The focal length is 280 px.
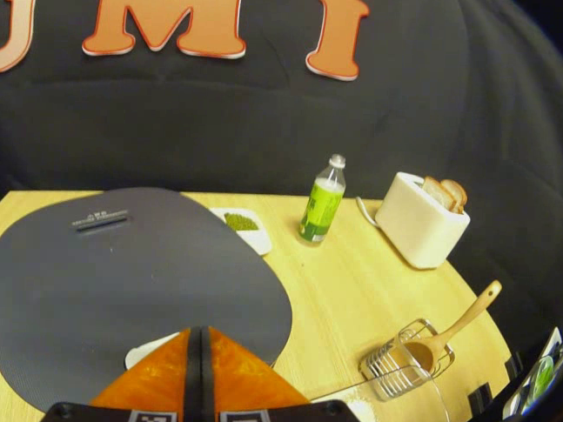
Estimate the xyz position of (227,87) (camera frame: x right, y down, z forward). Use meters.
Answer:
(-0.106, -0.327, 0.581)

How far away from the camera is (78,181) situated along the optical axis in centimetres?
60.1

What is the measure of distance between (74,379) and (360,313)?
1.439 ft

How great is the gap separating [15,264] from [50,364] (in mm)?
108

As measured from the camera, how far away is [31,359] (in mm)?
89

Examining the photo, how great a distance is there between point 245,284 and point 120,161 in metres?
0.59

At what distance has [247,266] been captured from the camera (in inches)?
8.30

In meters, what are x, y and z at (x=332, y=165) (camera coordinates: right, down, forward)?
(0.101, -0.095, 0.517)

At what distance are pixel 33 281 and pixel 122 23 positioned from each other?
1.958 feet

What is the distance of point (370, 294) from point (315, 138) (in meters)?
0.47

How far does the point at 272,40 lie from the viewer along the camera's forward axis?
0.54 meters

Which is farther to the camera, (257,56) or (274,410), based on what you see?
(257,56)

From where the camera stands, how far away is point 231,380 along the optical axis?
89 millimetres

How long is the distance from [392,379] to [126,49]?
2.661 feet

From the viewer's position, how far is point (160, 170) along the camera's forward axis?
0.66 meters

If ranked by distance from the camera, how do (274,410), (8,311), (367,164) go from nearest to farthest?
(274,410) → (8,311) → (367,164)

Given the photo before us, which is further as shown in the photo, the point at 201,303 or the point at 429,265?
the point at 429,265

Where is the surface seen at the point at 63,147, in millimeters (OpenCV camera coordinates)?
(-540, -198, 529)

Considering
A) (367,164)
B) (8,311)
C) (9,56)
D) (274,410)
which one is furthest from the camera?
(367,164)

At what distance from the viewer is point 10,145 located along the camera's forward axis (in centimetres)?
47.2

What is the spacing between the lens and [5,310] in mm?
105

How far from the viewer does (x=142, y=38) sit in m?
0.43
